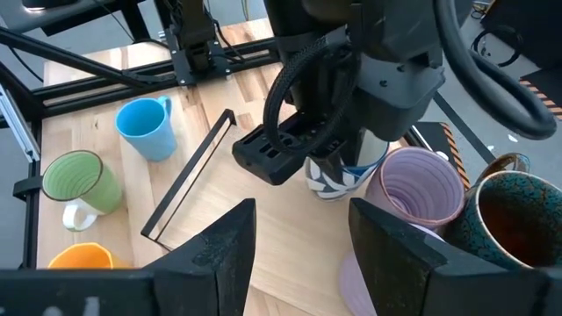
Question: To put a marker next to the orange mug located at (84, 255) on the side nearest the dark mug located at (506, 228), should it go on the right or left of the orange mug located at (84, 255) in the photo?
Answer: Right.

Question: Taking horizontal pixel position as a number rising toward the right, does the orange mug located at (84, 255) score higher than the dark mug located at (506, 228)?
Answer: No.

